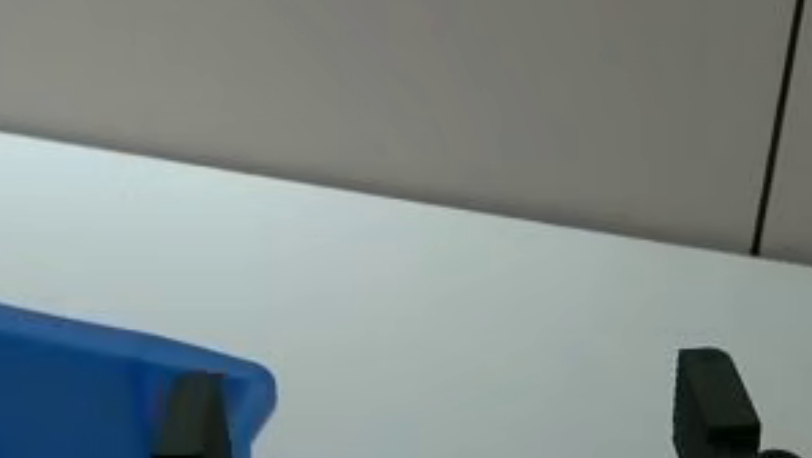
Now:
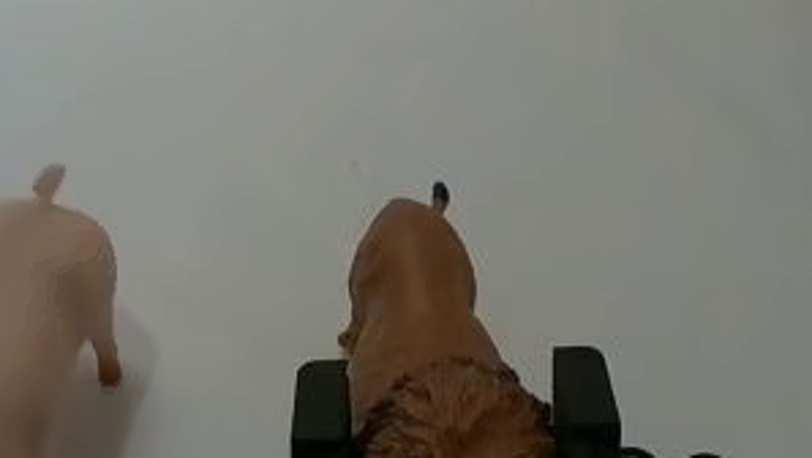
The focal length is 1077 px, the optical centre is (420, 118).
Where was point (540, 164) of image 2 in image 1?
out of view
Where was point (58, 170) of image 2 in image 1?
out of view
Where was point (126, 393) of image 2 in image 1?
out of view
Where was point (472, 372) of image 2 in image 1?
out of view
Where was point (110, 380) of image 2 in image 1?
out of view
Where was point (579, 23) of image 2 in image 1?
out of view
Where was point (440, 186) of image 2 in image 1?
out of view
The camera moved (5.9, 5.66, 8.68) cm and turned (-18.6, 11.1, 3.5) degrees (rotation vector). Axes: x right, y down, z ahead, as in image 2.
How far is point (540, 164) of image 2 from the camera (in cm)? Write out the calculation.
Match in image 1: out of view, so can't triangulate
Estimated depth ≈ 29.4 cm
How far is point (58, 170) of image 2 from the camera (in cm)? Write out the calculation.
Match in image 1: out of view, so can't triangulate
Estimated depth ≈ 27.1 cm
